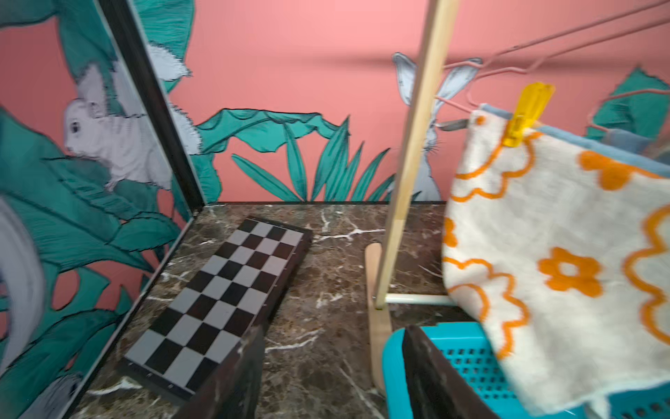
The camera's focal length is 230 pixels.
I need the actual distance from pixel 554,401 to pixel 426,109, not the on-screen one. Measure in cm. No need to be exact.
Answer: Just about 24 centimetres.
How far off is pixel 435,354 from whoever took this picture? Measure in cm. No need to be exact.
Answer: Close to 8 centimetres.
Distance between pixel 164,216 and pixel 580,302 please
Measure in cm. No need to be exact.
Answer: 65 centimetres
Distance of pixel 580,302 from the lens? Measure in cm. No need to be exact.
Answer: Roughly 22 centimetres.
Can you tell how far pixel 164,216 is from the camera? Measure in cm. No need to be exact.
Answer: I'd say 50 centimetres.
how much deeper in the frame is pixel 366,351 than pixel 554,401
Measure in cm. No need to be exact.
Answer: Around 12 centimetres, I think.
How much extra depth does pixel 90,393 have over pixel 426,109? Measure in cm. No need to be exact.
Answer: 10 centimetres farther.
